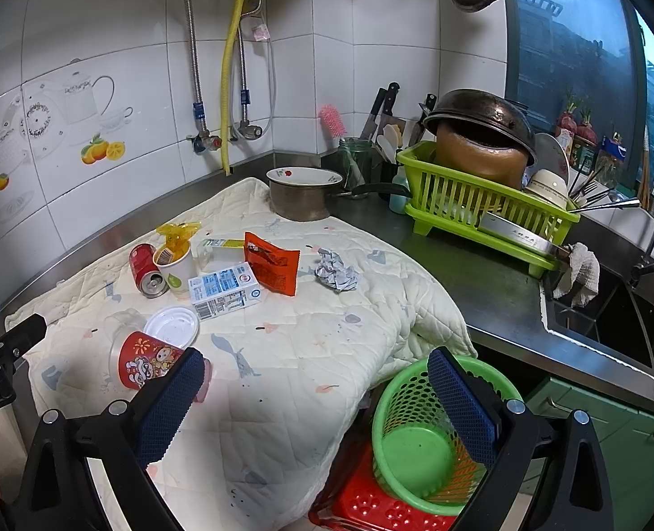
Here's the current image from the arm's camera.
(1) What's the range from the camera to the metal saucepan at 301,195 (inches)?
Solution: 23.8 in
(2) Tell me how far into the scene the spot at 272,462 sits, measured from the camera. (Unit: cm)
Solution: 23.6 cm
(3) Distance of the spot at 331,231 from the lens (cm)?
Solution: 60.9 cm
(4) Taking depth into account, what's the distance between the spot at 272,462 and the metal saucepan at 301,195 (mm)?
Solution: 520 mm
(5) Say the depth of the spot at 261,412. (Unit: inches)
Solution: 11.2 in
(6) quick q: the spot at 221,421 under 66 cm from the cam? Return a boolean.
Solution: True
